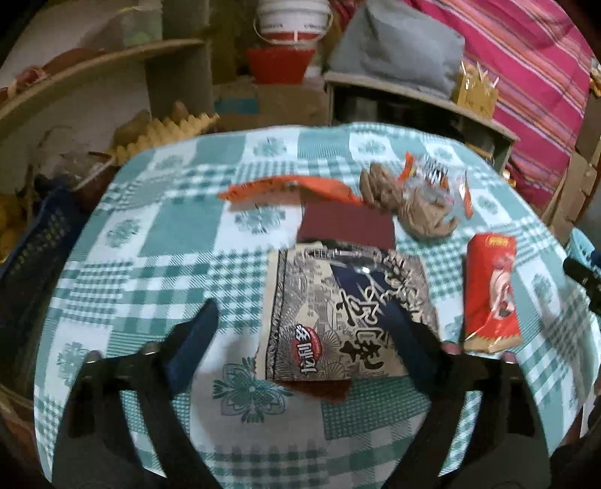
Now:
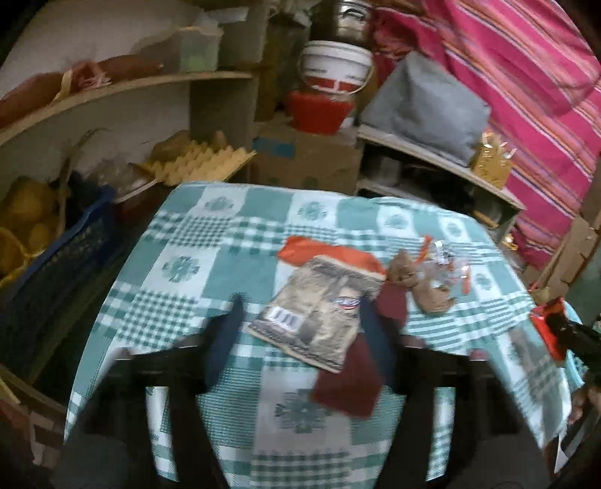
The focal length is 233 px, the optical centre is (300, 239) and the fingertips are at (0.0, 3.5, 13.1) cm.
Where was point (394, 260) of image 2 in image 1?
[365, 176]
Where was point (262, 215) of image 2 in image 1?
[211, 161]
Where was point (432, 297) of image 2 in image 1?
[424, 216]
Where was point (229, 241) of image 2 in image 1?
[173, 194]
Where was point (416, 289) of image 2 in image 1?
[402, 211]
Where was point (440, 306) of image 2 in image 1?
[437, 228]
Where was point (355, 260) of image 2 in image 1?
[321, 187]
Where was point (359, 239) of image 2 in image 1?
[326, 167]
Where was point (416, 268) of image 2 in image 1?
[398, 185]
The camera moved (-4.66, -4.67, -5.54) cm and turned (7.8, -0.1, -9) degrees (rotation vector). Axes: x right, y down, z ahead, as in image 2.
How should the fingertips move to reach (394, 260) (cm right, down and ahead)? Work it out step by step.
Match in image 1: (365, 176)
Lens distortion: too large to triangulate
Estimated depth ≈ 27.2 cm
Right of the camera ≈ 11.6 cm
Down from the camera ≈ 2.7 cm
Offset = (right, down, depth) − fingertips = (11.6, 2.7, 27.2) − (0.0, 3.5, 13.1) = (11.6, -0.8, 14.1) cm
Is that point where the fingertips would close? no
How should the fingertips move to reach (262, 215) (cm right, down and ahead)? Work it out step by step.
Match in image 1: (211, 161)
Lens distortion: too large to triangulate
Estimated depth ≈ 36.3 cm
Right of the camera ≈ -6.1 cm
Down from the camera ≈ -3.8 cm
Offset = (right, down, depth) − fingertips = (-6.1, -3.8, 36.3) − (0.0, 3.5, 13.1) = (-6.1, -7.3, 23.2) cm
Is that point where the fingertips would close? no
